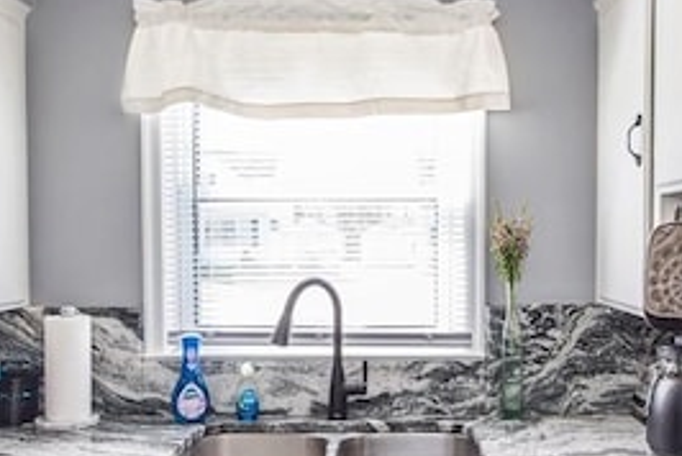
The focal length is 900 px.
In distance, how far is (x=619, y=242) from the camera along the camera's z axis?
2.21 metres

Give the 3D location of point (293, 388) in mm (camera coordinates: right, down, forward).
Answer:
(-133, 458, 2551)

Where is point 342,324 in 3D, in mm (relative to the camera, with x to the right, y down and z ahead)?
(6, 272, 2520)

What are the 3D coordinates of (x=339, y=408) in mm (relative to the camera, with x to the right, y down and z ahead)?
(-1, 501, 2464)

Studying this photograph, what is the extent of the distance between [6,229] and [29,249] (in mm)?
214

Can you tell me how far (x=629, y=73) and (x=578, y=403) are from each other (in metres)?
0.94

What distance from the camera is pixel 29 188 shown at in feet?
8.63

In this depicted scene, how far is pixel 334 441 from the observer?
237 centimetres

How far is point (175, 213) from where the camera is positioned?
265 cm

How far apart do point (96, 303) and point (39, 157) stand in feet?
1.47

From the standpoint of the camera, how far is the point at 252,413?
2495 mm

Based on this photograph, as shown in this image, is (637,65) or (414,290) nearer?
(637,65)

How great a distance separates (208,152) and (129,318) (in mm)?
534

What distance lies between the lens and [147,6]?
2.57 m

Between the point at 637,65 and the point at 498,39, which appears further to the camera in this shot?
the point at 498,39

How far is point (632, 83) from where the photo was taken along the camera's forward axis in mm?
2100

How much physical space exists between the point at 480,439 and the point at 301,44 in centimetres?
118

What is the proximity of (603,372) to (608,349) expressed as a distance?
67 millimetres

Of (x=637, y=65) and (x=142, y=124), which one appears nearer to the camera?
(x=637, y=65)

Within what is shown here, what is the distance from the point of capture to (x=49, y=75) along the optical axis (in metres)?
2.64

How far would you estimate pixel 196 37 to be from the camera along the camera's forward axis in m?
2.56
